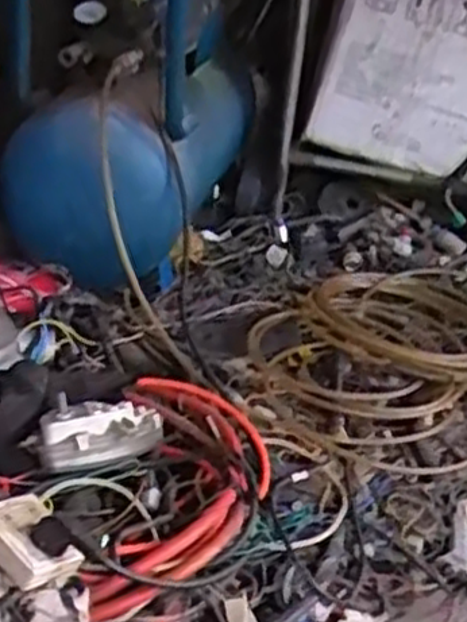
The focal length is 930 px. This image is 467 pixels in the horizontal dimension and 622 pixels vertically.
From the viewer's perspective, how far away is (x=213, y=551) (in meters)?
0.877

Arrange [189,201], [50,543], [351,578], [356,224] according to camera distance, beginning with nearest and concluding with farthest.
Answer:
[50,543] → [351,578] → [189,201] → [356,224]

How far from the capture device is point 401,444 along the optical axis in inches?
45.19

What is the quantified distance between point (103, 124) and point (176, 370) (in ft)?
1.255

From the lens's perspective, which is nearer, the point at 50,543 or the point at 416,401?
the point at 50,543

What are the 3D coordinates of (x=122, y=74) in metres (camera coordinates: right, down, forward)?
(-0.170, -0.356, 1.444)

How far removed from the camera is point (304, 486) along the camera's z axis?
1.042 meters

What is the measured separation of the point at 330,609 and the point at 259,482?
0.507 feet

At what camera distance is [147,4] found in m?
1.429

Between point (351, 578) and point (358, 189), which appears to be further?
point (358, 189)

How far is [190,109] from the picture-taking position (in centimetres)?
144.9

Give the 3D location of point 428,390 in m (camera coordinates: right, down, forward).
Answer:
(0.261, 0.108, 1.263)

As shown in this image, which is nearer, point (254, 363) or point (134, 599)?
point (134, 599)

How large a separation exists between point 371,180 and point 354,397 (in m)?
0.674

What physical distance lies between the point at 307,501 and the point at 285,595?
0.402 ft

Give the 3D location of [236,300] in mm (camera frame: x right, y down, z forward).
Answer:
(5, -16, 1440)

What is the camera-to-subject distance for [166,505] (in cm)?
96.5

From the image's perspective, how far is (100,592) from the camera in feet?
2.718

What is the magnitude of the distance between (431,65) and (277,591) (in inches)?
43.19

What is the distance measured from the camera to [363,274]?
1.553m

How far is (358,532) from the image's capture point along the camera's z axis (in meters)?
1.005

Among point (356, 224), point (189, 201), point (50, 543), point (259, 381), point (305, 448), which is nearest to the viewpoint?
point (50, 543)

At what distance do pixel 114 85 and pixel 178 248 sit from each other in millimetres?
263
